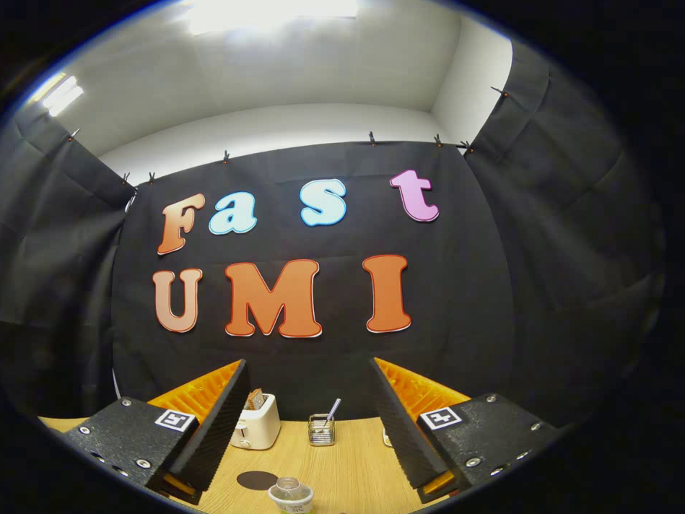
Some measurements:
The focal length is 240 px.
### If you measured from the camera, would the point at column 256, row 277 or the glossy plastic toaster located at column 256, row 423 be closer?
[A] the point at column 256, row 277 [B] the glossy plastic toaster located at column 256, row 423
[B]

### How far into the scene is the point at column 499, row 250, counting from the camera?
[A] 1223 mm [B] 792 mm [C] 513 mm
[B]

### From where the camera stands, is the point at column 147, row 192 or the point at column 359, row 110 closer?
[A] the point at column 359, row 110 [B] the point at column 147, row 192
[B]

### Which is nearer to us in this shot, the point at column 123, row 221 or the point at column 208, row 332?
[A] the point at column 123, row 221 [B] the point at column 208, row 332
[B]

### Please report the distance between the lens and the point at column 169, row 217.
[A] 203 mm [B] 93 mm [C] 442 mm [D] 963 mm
[D]

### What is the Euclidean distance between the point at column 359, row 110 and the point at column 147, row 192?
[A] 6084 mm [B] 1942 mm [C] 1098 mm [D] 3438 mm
[B]

